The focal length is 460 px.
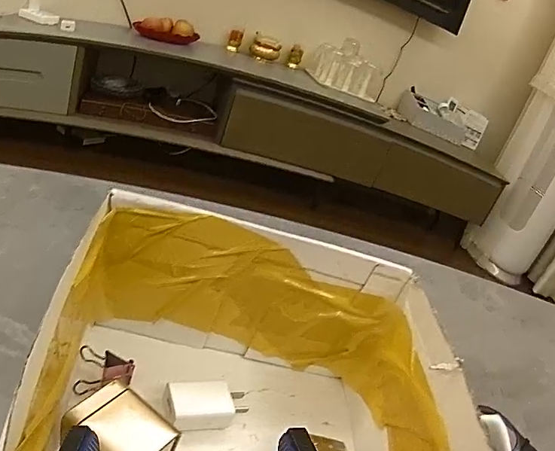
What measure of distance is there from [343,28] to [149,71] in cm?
76.3

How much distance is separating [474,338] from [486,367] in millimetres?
50

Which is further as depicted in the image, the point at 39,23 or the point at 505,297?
the point at 39,23

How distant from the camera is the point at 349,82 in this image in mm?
1669

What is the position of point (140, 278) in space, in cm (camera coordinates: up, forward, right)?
(-3.6, 30.9, -9.5)

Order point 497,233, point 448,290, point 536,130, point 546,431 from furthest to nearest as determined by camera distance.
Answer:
point 497,233 > point 536,130 > point 448,290 > point 546,431

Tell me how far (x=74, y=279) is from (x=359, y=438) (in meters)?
0.24

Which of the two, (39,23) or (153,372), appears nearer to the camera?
(153,372)

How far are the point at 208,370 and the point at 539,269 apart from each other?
2.15 metres

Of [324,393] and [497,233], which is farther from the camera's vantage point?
[497,233]

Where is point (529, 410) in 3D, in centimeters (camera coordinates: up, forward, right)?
(-19.5, 45.7, 30.8)

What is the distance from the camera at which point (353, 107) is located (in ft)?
5.03

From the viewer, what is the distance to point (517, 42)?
1831 mm

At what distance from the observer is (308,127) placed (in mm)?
1515

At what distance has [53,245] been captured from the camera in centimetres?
39.7

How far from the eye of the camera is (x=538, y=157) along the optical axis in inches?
68.21

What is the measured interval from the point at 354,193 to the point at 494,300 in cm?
134.0

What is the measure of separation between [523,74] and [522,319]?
5.745ft

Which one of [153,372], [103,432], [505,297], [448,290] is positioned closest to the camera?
[103,432]

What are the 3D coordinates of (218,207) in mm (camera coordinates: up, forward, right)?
(22, 554, -71)

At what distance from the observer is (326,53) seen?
165.9 cm

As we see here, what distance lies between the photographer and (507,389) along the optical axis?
18.55 inches

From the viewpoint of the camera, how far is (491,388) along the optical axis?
1.515 ft
